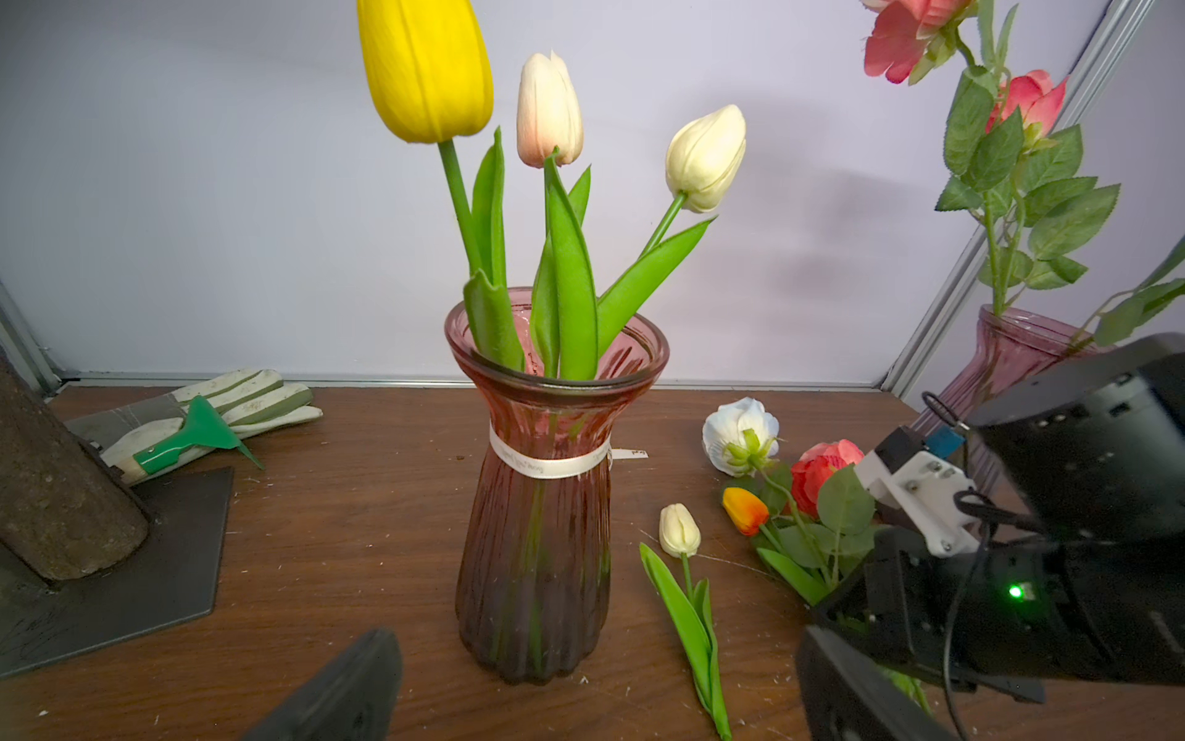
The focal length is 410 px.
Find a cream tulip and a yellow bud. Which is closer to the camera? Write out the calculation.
Cream tulip: pixel (549, 121), depth ≈ 19.6 cm
Yellow bud: pixel (426, 57), depth ≈ 11.2 cm
Comparison: 11.2 < 19.6
Answer: yellow bud
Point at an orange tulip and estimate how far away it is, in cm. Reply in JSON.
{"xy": [747, 510], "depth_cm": 39.5}
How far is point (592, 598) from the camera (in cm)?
24.5
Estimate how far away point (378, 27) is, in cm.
10.9
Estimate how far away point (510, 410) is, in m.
0.173
